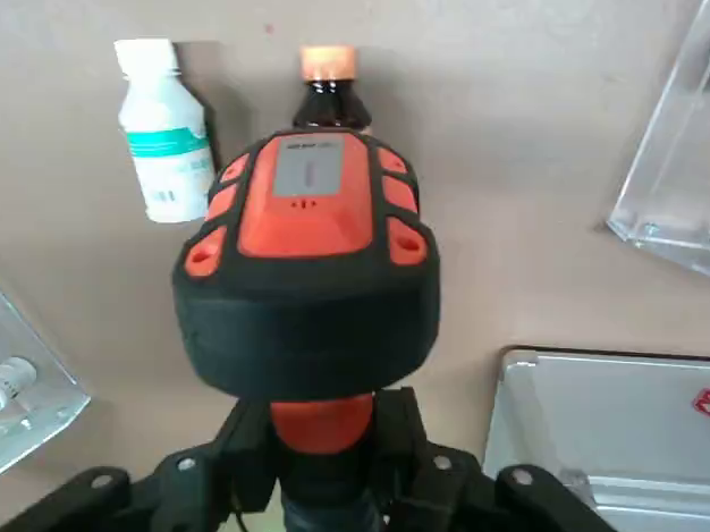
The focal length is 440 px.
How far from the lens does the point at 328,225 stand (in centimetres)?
8.9

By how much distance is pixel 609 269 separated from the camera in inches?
11.37

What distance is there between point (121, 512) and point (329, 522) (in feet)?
0.18

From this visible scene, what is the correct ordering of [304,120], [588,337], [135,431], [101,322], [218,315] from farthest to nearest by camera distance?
1. [135,431]
2. [101,322]
3. [588,337]
4. [304,120]
5. [218,315]

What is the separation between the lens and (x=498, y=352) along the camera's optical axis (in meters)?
0.33

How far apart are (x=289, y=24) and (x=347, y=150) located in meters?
0.17

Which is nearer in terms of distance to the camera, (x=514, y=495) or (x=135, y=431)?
(x=514, y=495)

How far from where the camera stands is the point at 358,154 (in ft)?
0.38

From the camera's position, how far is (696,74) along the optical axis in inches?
9.17

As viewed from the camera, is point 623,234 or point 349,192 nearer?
point 349,192

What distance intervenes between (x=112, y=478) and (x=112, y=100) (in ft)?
0.85

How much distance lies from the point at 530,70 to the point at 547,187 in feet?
0.23

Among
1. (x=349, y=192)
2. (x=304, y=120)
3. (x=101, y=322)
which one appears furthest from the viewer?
(x=101, y=322)

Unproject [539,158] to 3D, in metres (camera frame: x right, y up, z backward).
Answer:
(0.111, 0.065, -0.263)

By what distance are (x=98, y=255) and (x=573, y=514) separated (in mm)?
352

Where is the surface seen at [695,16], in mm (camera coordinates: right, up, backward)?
(173, 127, -222)

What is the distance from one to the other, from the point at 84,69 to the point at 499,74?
0.25 m

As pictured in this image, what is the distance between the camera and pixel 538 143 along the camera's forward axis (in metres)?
0.26

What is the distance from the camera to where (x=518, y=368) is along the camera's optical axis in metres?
0.30

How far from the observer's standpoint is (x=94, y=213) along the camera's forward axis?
1.045 feet

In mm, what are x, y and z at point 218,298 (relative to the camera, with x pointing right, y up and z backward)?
(-23, -6, -75)

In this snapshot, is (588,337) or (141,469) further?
(141,469)

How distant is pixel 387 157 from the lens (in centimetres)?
11.8
